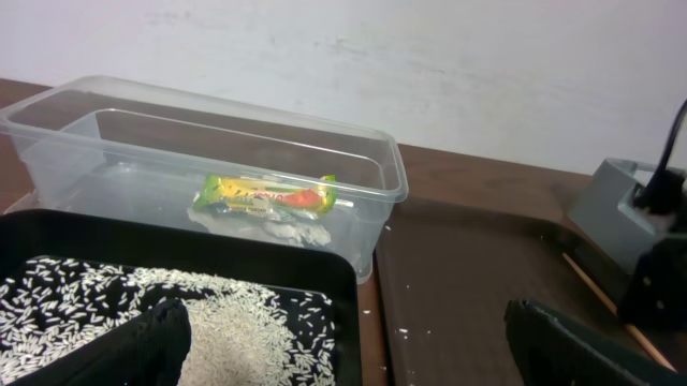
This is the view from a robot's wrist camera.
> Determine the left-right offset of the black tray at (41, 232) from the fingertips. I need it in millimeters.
Relative to the jaws, the side-to-side position of the black tray at (41, 232) is 238 mm left.
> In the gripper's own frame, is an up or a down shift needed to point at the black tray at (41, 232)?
In the end effector's frame, pointing straight at the black tray at (41, 232) requires the gripper to move down.
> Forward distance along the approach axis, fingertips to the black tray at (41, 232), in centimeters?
The axial distance from the jaws to the black tray at (41, 232) is 15.8 cm.
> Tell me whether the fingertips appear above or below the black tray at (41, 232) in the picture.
In the picture, the fingertips are below the black tray at (41, 232).
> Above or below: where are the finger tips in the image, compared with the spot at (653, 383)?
In the image, the finger tips are above the spot at (653, 383).
